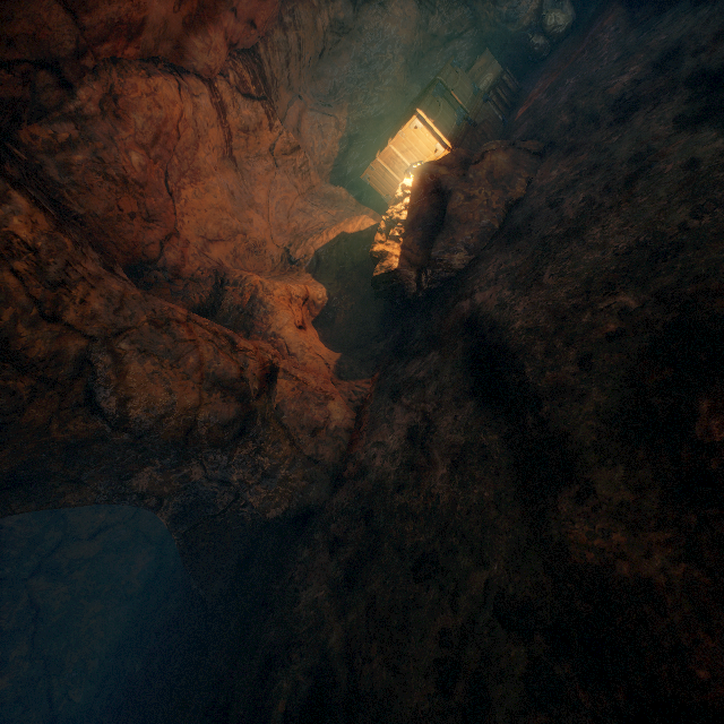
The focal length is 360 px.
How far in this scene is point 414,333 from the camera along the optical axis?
5711 mm

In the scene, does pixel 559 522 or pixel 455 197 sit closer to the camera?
pixel 559 522

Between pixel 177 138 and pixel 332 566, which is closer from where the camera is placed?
pixel 332 566

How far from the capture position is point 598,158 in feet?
14.6

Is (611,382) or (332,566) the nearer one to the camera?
(611,382)

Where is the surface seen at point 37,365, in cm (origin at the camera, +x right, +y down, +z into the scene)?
(-315, 4, 352)

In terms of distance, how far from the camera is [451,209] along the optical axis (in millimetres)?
5676

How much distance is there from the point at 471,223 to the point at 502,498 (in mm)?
4294

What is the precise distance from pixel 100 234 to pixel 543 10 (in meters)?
10.3

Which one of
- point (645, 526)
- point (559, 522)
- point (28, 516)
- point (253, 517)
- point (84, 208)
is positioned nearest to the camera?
point (645, 526)

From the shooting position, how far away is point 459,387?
4031 millimetres

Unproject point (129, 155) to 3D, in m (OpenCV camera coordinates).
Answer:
(-3.02, -2.68, 4.71)

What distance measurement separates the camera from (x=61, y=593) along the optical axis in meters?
8.51

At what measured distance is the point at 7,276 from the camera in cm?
315

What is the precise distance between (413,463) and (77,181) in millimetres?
5172

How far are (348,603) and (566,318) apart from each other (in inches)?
132

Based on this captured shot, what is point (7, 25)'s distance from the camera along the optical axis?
3127mm

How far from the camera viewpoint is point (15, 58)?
337 cm

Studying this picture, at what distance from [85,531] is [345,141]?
12.2 meters

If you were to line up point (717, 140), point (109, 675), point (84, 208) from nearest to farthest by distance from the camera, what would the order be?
point (717, 140) < point (84, 208) < point (109, 675)

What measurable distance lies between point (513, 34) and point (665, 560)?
37.8 ft

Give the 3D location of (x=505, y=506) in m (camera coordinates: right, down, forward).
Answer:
(1.10, 1.11, 2.78)

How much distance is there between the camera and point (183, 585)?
7133 millimetres
